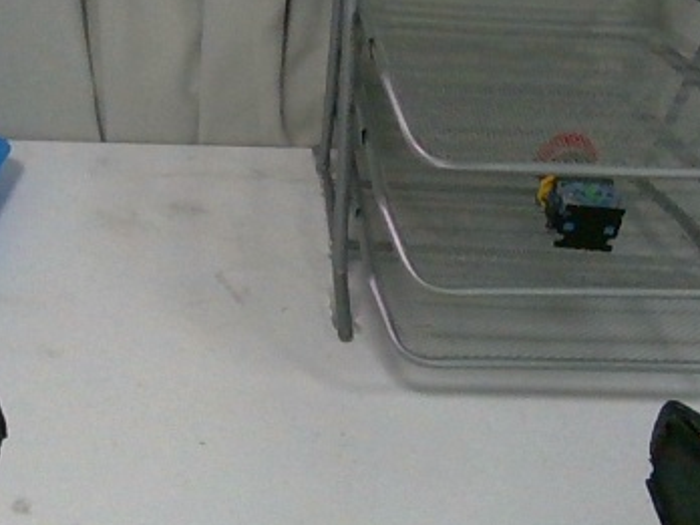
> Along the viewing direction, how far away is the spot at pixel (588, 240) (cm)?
58.1 centimeters
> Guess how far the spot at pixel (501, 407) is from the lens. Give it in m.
0.487 meters
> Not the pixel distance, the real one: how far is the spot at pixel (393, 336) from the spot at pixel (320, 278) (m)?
0.109 meters
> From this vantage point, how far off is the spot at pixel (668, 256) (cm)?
62.8 centimeters
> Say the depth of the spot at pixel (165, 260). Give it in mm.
578 millimeters
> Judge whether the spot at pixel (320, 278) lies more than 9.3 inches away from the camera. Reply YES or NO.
YES
